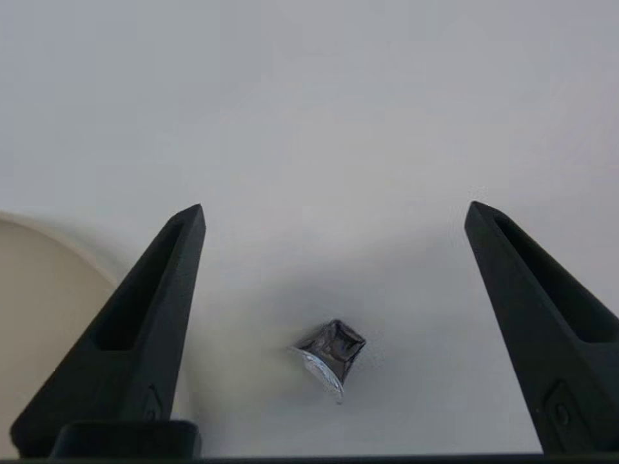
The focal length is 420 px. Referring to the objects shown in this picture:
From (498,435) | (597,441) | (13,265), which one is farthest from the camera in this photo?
(13,265)

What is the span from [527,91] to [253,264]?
15.5 centimetres

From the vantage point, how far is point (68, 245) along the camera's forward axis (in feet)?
0.631

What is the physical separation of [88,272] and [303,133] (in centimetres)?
12.8

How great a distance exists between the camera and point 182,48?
0.712 feet

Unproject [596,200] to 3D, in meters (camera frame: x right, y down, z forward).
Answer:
(0.132, -0.014, 0.190)

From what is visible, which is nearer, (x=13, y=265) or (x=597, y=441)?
(x=597, y=441)

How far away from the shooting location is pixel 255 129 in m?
0.210

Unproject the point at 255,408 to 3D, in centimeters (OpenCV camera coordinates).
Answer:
(-2.7, 8.8, 20.4)

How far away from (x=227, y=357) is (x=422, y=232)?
114 millimetres

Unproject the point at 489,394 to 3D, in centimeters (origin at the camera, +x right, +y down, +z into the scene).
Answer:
(8.4, 7.6, 19.2)

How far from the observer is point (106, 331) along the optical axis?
0.079 meters

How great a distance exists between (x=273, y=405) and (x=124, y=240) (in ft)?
0.372

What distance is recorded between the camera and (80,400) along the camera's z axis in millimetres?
65

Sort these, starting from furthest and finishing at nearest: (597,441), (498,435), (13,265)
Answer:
(13,265) → (498,435) → (597,441)

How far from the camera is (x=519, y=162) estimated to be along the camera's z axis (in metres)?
0.194

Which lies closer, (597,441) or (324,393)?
(597,441)

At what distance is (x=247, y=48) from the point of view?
0.213 m

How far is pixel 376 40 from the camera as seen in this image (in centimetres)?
20.5

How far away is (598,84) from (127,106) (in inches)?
9.10

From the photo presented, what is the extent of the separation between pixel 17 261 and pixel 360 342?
7.08 inches

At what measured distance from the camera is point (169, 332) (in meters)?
0.087

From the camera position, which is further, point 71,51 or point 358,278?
point 71,51
